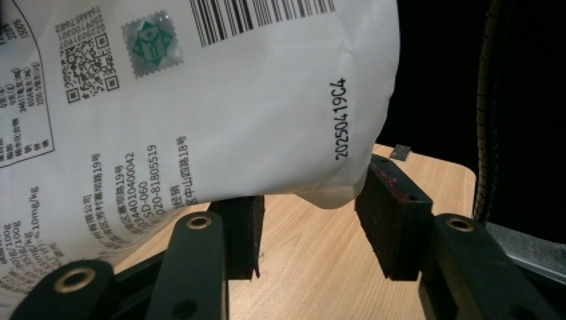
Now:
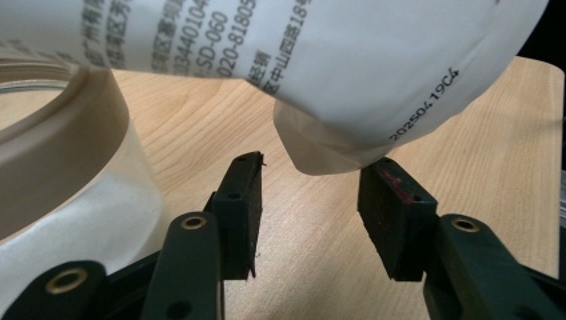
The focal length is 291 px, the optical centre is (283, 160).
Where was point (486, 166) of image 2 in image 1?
hidden
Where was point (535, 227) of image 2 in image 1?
out of view
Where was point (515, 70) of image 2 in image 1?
[439, 173]
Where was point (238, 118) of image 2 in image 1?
hidden
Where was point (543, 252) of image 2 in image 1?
out of view
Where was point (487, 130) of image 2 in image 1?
hidden
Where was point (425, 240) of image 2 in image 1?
on the gripper
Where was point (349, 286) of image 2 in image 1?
out of view
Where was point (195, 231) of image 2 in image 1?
on the gripper
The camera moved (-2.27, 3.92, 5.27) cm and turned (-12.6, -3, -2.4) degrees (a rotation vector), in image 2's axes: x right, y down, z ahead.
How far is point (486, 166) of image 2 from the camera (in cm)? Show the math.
In image 1: hidden, so can't triangulate
Estimated depth ≈ 18.8 cm
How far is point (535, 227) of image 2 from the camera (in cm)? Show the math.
In image 1: out of view, so can't triangulate
Estimated depth ≈ 15.3 cm
